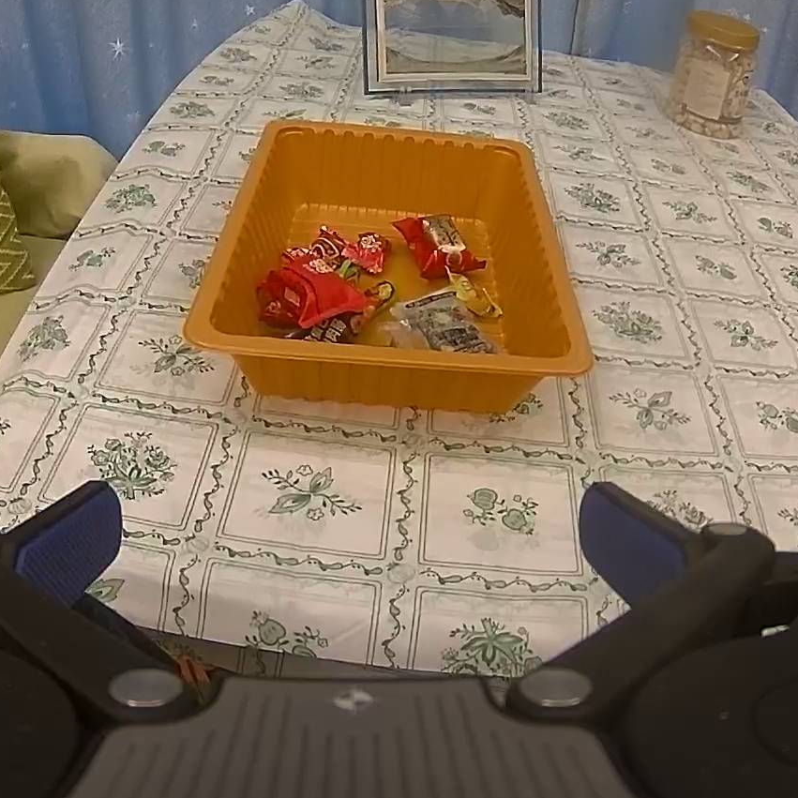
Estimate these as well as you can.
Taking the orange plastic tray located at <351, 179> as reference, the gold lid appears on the right side in the photo.
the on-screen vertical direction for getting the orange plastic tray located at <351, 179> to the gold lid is up
